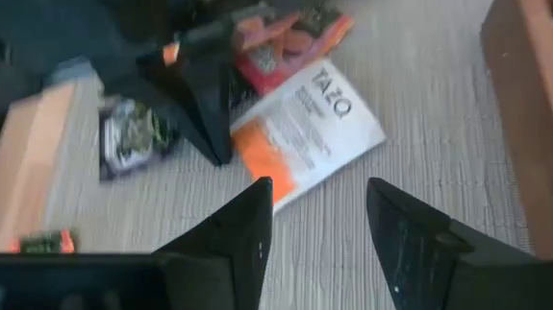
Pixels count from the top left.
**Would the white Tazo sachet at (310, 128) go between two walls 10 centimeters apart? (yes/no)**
yes

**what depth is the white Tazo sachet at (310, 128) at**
about 19.3 centimeters

